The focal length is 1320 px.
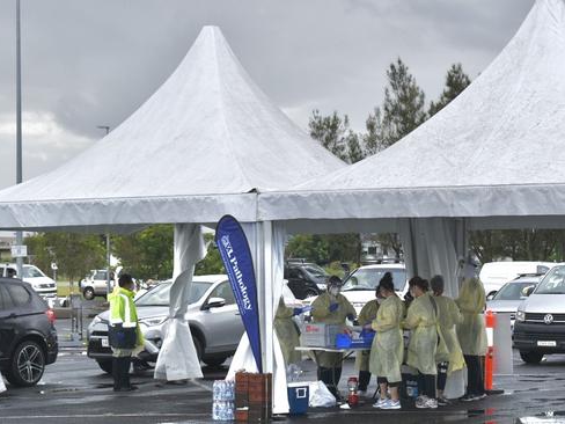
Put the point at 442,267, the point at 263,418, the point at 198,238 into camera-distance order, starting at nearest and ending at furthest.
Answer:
1. the point at 263,418
2. the point at 442,267
3. the point at 198,238

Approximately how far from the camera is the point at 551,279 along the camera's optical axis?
80.3ft

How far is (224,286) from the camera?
923 inches

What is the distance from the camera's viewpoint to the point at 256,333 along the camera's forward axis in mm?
15488

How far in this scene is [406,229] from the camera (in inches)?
722

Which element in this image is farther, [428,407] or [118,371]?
[118,371]

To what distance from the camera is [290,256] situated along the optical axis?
65.4 meters

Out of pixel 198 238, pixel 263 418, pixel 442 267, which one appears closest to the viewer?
pixel 263 418

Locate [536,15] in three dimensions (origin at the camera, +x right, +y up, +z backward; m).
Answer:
(3.23, 2.49, -16.78)

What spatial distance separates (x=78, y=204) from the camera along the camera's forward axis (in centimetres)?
1710

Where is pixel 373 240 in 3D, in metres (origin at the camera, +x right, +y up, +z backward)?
(4.02, -1.26, -58.50)

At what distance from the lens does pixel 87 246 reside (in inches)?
2266

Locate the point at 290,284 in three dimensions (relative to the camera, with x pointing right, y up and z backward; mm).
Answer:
(201, -1932, -35312)

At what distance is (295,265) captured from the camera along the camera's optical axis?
4197cm

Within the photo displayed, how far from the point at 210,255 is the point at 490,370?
28932 mm

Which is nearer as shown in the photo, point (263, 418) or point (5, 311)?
point (263, 418)

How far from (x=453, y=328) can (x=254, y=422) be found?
307 centimetres

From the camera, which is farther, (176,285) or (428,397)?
(176,285)

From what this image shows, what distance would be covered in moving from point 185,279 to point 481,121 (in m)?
7.26

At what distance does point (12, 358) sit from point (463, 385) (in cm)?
713

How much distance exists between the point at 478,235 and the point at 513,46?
32.9 meters

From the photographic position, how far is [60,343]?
31673 millimetres

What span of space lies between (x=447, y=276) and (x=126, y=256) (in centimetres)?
3311
